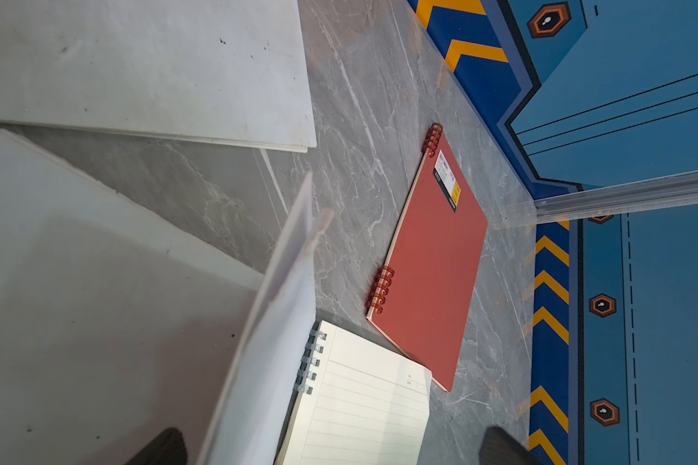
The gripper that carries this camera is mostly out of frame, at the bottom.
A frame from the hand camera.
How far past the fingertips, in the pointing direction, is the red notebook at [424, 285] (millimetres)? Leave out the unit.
251
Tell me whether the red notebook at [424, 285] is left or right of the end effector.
right
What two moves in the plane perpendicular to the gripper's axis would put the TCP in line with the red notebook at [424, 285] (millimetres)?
103 to the right, 91 down
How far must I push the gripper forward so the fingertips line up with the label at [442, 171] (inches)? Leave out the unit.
13.5
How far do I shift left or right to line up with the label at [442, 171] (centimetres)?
13.7 to the right
